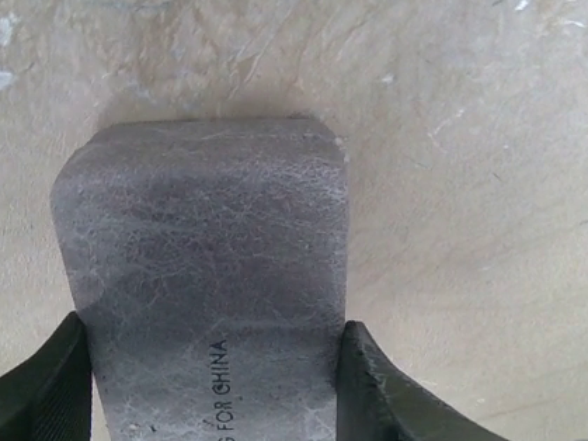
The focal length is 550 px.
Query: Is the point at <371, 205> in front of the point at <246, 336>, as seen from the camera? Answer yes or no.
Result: no
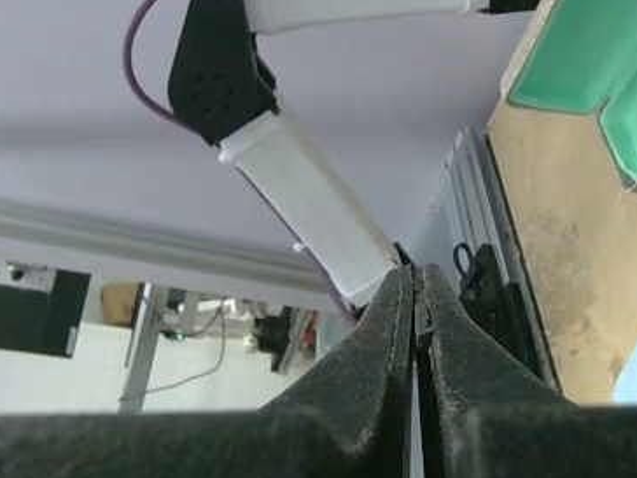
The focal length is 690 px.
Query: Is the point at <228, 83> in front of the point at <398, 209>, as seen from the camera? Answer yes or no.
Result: yes
